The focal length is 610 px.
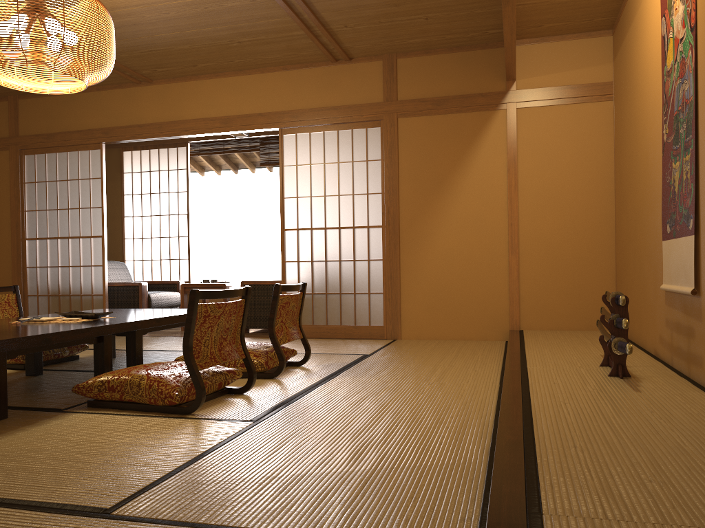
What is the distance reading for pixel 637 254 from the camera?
3996 millimetres

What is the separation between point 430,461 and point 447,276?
339cm

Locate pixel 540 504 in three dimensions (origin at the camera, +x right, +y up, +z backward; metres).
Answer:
(0.41, -0.50, -1.34)

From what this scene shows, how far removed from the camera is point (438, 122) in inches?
206

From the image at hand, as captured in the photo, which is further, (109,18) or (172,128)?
(172,128)

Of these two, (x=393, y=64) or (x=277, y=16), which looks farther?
(x=393, y=64)

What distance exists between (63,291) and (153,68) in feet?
17.1

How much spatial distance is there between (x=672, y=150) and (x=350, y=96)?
306cm

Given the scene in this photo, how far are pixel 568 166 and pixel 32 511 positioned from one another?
4517 millimetres

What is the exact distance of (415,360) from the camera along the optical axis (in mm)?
4095

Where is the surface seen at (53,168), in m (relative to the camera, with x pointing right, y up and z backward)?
(-4.84, 1.75, -9.87)

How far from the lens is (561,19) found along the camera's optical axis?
15.3 feet

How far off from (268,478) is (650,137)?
9.90 feet

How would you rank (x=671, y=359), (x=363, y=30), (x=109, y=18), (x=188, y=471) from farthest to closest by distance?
(x=363, y=30)
(x=109, y=18)
(x=671, y=359)
(x=188, y=471)

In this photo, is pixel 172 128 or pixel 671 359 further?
pixel 172 128

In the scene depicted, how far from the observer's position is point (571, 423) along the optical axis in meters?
2.03

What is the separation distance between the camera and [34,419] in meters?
2.62

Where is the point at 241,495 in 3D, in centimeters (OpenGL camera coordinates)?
(-30, -60, -168)

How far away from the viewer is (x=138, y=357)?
355cm

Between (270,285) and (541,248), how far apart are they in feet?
8.52

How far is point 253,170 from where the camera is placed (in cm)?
931

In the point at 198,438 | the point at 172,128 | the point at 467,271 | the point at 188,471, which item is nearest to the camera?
the point at 188,471

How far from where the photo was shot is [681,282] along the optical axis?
9.39 feet
